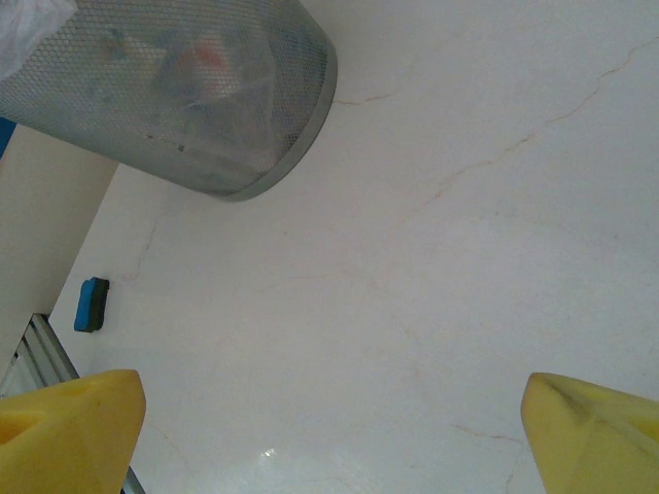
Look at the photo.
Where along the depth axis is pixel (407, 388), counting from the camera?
approximately 258 mm
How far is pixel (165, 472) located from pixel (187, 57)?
approximately 359 mm
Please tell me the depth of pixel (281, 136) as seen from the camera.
approximately 359 mm
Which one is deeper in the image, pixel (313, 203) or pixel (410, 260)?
pixel (313, 203)
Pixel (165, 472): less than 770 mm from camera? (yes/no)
yes
